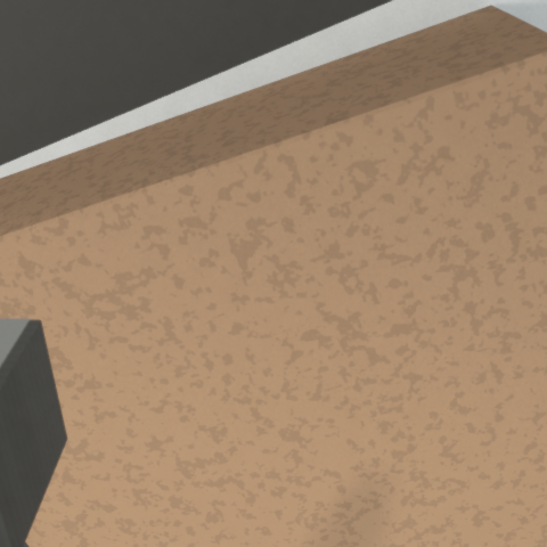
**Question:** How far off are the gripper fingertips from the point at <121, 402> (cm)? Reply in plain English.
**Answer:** I'd put it at 8.4 cm.

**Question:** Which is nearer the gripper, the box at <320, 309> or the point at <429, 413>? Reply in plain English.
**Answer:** The answer is the box.

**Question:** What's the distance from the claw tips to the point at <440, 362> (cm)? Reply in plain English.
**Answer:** Distance is 6.6 cm.

